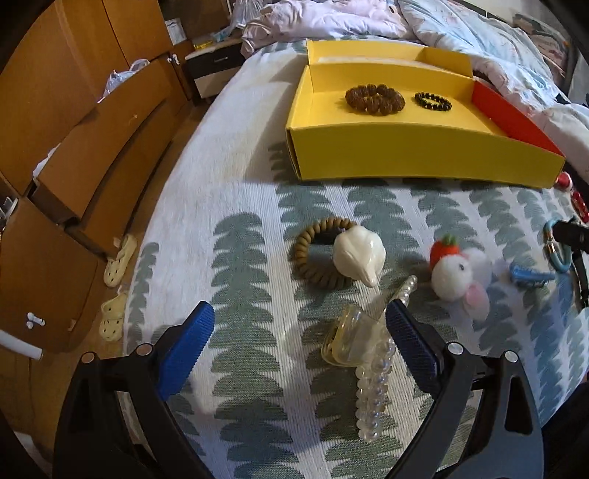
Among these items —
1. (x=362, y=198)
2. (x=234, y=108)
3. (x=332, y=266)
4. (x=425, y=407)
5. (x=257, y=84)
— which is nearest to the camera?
(x=425, y=407)

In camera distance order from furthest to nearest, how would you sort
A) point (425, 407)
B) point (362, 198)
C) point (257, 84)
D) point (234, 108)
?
point (257, 84) > point (234, 108) > point (362, 198) > point (425, 407)

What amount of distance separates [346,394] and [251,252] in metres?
0.126

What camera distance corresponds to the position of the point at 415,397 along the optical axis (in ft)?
0.338

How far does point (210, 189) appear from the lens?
0.753 feet

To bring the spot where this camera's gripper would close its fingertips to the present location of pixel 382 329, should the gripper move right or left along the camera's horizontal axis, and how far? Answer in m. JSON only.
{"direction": "right", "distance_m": 0.053}

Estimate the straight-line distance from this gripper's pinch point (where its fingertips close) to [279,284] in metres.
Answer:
0.036

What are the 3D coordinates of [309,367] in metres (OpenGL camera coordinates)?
(0.009, -0.079, -0.125)

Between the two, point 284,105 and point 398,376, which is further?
point 284,105

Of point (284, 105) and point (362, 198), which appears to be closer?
point (362, 198)

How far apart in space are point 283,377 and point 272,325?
3.7cm

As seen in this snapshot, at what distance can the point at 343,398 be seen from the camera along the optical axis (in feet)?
0.359

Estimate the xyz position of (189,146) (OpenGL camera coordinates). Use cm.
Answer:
(-17.2, 15.1, -31.6)

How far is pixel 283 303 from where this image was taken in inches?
6.10

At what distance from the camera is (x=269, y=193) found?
209mm

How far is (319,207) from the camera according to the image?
0.197m

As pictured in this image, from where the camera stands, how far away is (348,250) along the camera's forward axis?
133 mm

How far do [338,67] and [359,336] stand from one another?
15.50 inches

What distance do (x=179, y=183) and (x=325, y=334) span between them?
0.818 ft

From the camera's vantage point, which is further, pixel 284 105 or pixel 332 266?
pixel 284 105

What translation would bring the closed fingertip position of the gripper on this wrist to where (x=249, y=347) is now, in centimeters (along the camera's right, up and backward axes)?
(-3.0, -3.6, -0.6)

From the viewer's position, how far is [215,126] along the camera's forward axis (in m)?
0.317

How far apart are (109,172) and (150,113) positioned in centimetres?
34.7

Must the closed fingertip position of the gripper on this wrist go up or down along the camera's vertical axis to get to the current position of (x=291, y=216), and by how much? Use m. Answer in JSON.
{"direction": "up", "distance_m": 0.055}

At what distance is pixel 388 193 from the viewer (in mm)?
198

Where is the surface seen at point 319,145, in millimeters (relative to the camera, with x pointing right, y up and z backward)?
(19, 76, -173)

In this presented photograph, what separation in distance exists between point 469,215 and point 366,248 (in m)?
0.134
